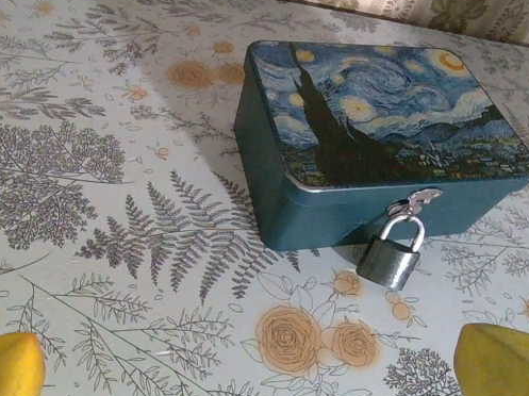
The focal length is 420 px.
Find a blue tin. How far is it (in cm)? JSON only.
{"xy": [321, 197], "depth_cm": 22.5}
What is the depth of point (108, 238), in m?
0.263
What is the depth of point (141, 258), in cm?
26.0
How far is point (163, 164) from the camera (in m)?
0.305
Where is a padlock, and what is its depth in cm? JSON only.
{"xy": [392, 257], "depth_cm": 26.3}
